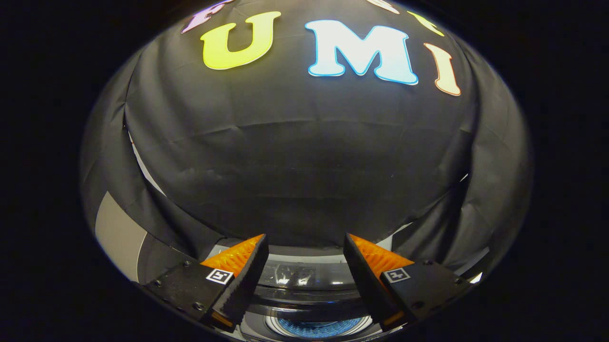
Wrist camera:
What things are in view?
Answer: Colourful letters, black cloth, two gripper fingers with square markers
As seen in the photo, which lies farther from the camera: the spot at pixel (364, 210) or the draped black cloth wall at (304, 166)? Use a full sentence.
Answer: Of the spot at pixel (364, 210) and the draped black cloth wall at (304, 166), the camera is farther from the spot at pixel (364, 210).
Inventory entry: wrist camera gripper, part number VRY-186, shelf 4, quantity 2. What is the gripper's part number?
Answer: The part number is VRY-186.
What is the depth separation between the spot at pixel (263, 109) and the spot at pixel (417, 211), the farther of the two (cm)? Use a full sentence.
Answer: Taking the spot at pixel (263, 109) as the reference, the spot at pixel (417, 211) is farther away by 29.0 cm.
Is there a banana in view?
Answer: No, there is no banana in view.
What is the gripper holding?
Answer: Nothing
